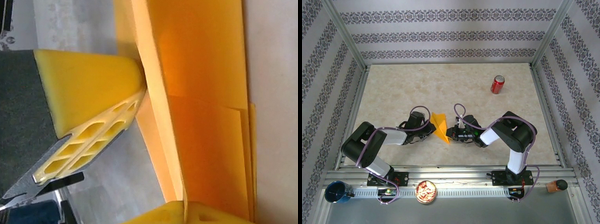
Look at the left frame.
For the TCP to reach the ridge at (153, 69), what translation is needed in the TCP frame? Answer: It's 0.4 inches to the left, 1.5 inches up and 1.0 inches forward.
